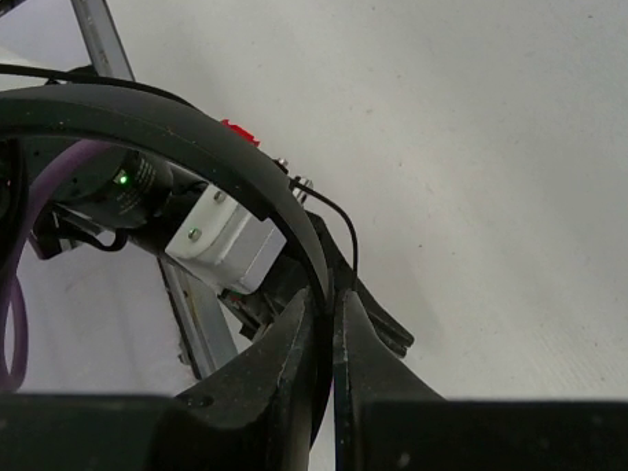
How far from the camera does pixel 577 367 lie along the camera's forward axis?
36.3 centimetres

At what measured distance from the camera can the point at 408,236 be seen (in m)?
0.445

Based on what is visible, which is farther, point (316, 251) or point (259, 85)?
point (259, 85)

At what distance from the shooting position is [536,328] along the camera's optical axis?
0.382m

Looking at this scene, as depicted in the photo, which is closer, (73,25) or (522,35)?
(522,35)

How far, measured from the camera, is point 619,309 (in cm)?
36.7

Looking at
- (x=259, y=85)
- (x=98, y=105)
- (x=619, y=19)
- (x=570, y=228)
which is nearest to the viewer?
(x=98, y=105)

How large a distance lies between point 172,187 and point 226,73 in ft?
1.032

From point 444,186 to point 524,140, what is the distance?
0.250 feet

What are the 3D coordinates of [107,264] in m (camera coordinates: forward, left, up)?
(0.545, 0.203, -0.029)

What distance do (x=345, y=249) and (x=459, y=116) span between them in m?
0.156

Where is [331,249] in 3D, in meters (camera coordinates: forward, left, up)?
(0.313, -0.011, -0.008)

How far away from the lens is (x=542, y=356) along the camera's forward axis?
0.374m

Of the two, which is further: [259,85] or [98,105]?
[259,85]

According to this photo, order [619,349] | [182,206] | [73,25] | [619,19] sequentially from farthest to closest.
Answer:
1. [73,25]
2. [619,19]
3. [619,349]
4. [182,206]

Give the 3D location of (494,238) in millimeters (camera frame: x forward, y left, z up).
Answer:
(418, -143, -2)

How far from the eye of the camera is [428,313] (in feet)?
1.362

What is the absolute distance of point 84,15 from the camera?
2.373 feet

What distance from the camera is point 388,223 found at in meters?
0.456

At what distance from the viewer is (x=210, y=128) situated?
0.122 meters

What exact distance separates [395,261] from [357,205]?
2.51 inches

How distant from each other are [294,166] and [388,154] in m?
0.090

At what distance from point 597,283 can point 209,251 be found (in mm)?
293
